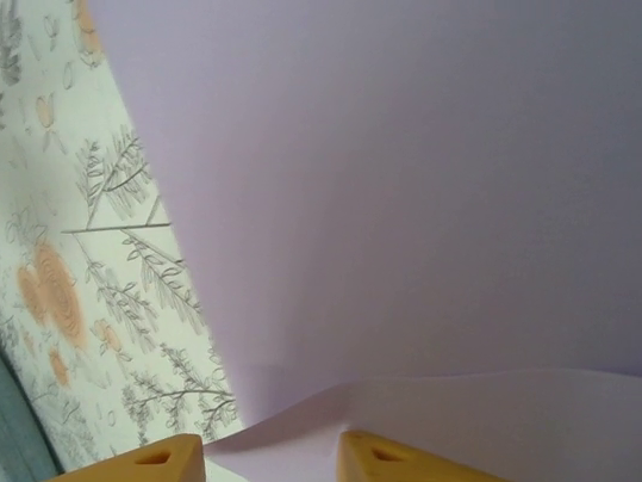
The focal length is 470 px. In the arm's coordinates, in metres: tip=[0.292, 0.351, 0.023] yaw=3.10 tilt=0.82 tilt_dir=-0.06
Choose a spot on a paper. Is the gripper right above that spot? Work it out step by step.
Paper: at (424, 191)
Spot straight below the gripper: (306, 433)
Offset right in the image ≈ 0.019 m
Offset up in the image ≈ 0.055 m
Image right, in the arm's axes = (cos(yaw), sin(yaw)) = (cos(3.10), sin(3.10)) = (-0.999, 0.042)
Image up, in the arm's axes = (-sin(yaw), cos(yaw)) = (-0.042, -0.999)
Move = offset right × image right + offset up × image up = 0.019 × (-0.999, 0.042) + 0.055 × (-0.042, -0.999) = (-0.021, -0.054) m
New position = tip + move = (0.292, 0.351) + (-0.021, -0.054) = (0.271, 0.297) m
Distance to move = √((-0.021)² + (-0.054)²) = 0.058 m
Lined up (within 0.02 m)? 0.058 ≥ 0.02, so no
